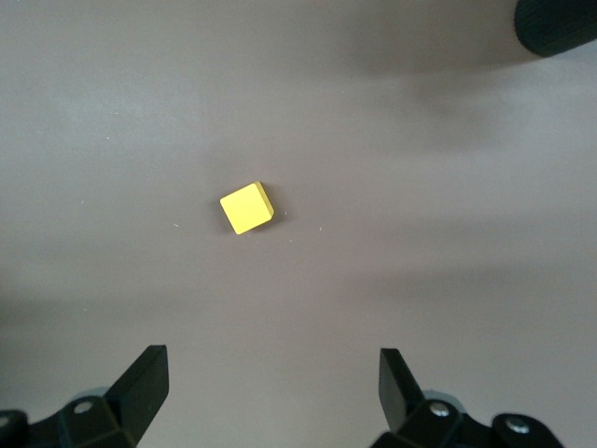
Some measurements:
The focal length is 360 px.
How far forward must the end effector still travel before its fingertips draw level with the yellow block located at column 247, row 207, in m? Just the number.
0.286
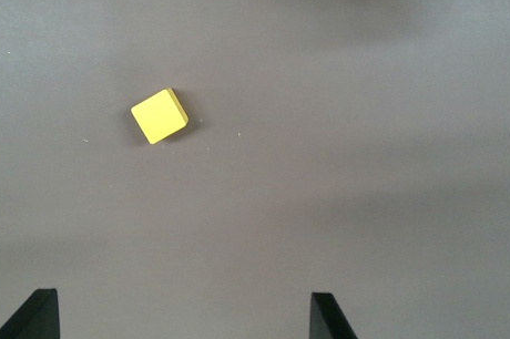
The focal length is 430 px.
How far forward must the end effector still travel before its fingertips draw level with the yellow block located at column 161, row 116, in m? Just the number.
0.346
